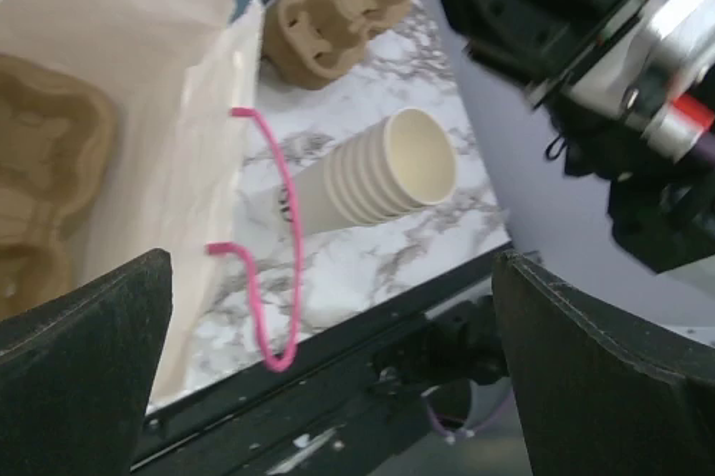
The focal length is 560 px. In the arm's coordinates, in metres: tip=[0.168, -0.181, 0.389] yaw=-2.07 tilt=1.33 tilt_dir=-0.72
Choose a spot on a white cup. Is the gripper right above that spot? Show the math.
White cup: at (404, 154)
Going straight down, the gripper lands at: (19, 355)
Offset right in the image ~ 0.245 m
Offset up in the image ~ 0.179 m
Image right, in the arm's axes = (cos(yaw), sin(yaw)) = (cos(-2.07), sin(-2.07)) = (-0.479, -0.878)
Image up, in the arm's axes = (-sin(yaw), cos(yaw)) = (0.878, -0.479)
Move = offset right * image right + offset up * image up = 0.245 * (-0.479, -0.878) + 0.179 * (0.878, -0.479) = (0.040, -0.301) m
Goal = tip + move = (0.168, -0.181) + (0.040, -0.301) = (0.208, -0.482) m
Distance to move = sqrt(0.040**2 + (-0.301)**2) = 0.304 m
Lined up (within 0.02 m)? 0.304 >= 0.02, so no
